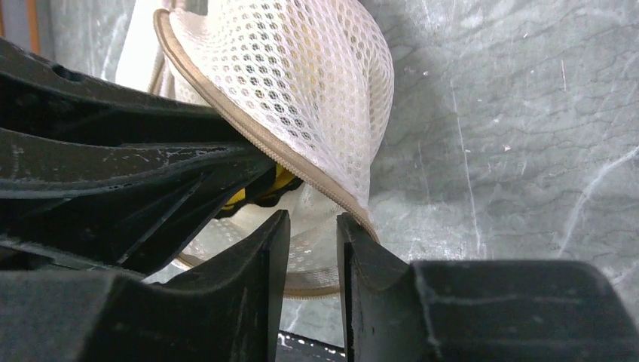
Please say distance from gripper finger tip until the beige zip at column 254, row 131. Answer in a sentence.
The gap from the gripper tips to the beige zip at column 254, row 131 is around 0.056 m.
